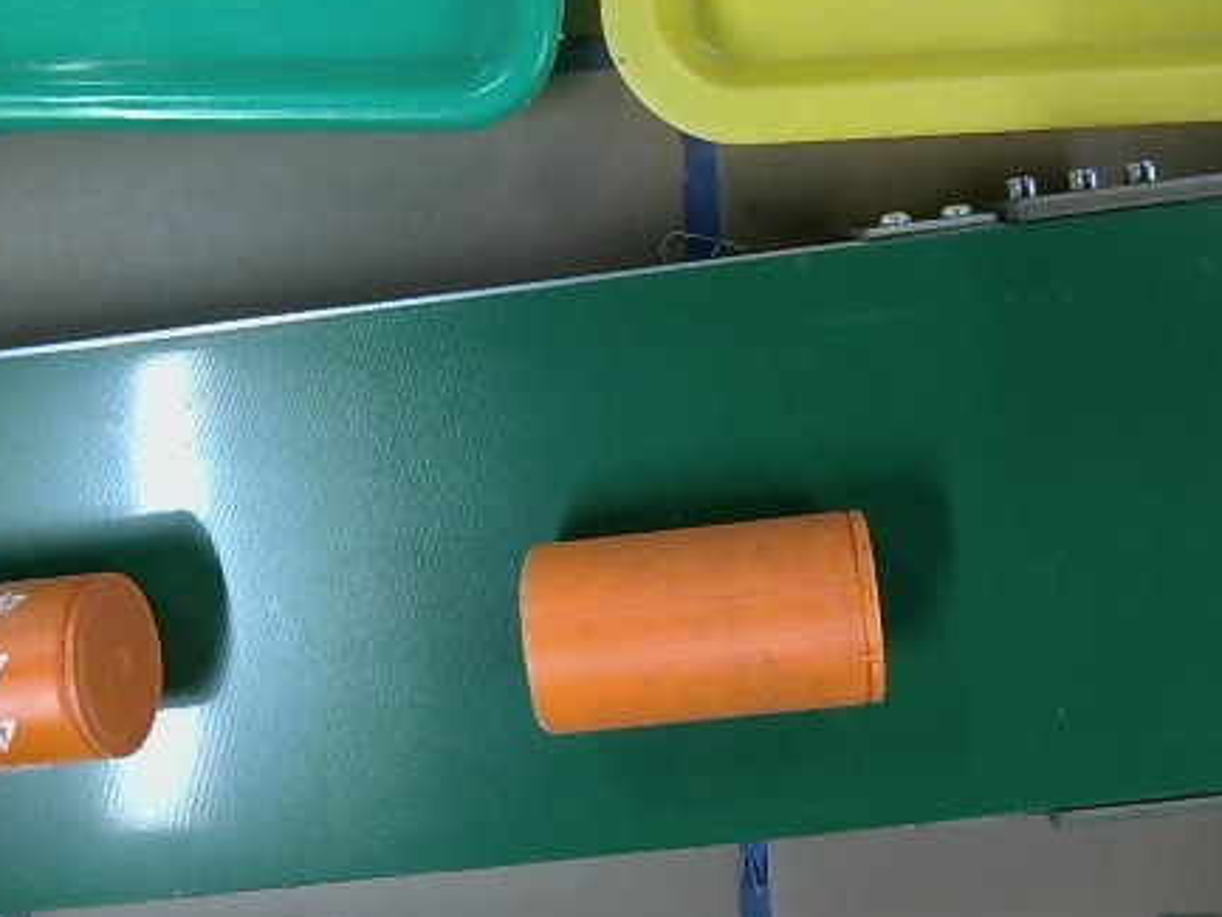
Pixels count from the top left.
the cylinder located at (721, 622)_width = 1.8 inches
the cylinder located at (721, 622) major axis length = 3.2 inches
